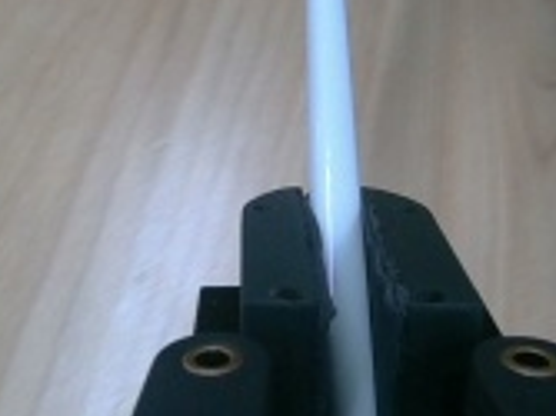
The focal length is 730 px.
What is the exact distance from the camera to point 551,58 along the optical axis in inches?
9.34

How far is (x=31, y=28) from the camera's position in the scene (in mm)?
245

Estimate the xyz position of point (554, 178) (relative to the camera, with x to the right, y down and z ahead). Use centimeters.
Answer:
(8.1, -0.9, 21.1)

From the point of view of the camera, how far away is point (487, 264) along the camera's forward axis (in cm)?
19.5

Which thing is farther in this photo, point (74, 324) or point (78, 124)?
point (78, 124)

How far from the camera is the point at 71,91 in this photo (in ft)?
0.751

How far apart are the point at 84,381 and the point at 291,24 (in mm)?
135

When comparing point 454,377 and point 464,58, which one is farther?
point 464,58

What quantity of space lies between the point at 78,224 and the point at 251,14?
0.312 feet

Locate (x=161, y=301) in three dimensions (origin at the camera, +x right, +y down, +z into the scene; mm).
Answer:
(-31, 25, 189)

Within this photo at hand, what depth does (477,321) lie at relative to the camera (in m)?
0.081

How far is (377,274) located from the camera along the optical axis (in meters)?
0.094

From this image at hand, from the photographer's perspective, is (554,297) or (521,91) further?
(521,91)

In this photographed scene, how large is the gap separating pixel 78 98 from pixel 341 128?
0.121 m

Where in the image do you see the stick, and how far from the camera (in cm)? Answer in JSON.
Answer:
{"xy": [331, 164], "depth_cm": 12.5}

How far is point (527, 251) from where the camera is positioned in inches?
7.77

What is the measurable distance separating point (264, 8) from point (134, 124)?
6.4 centimetres

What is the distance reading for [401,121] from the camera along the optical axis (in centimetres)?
22.2
